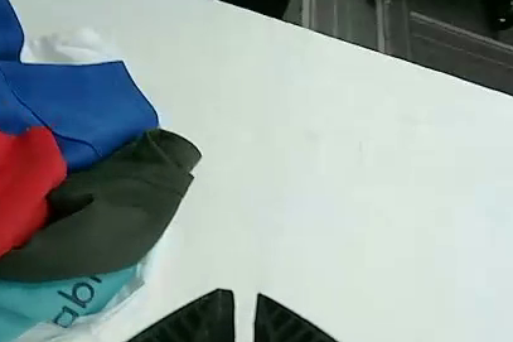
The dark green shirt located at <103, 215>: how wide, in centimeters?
I'd say 5.6 cm.
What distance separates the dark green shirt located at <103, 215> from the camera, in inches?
I'd estimate 11.0 in.
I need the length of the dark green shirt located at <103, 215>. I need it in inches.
Best guess, 4.4 in.
